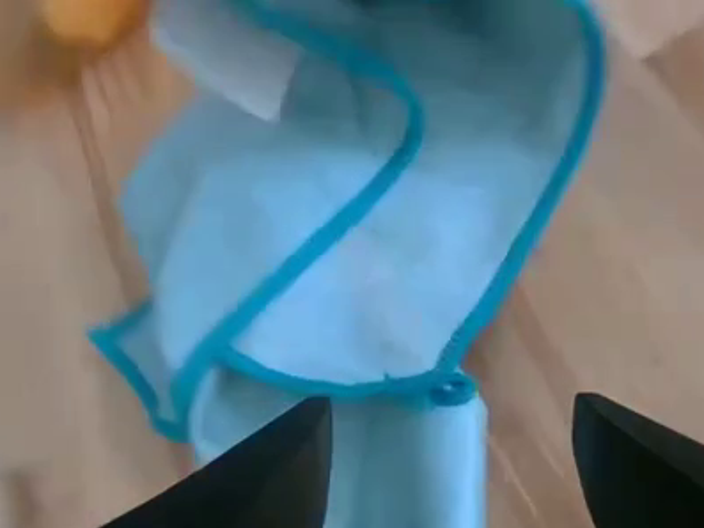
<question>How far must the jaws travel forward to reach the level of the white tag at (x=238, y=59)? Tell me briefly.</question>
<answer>Around 4.7 inches forward.</answer>
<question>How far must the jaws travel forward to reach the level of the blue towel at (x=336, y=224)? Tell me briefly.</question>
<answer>Around 4.4 inches forward.</answer>
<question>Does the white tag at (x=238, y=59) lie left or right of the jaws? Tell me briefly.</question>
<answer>The answer is left.</answer>
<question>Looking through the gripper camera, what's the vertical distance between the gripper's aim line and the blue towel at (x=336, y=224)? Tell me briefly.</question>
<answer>0.6 inches up relative to the gripper axis.</answer>
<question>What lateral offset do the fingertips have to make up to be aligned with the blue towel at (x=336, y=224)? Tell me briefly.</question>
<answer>Roughly 1.4 inches to the left for the blue towel at (x=336, y=224).</answer>
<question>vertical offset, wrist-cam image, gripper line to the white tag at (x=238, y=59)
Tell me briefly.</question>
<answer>Nudge it 2.8 inches up.</answer>
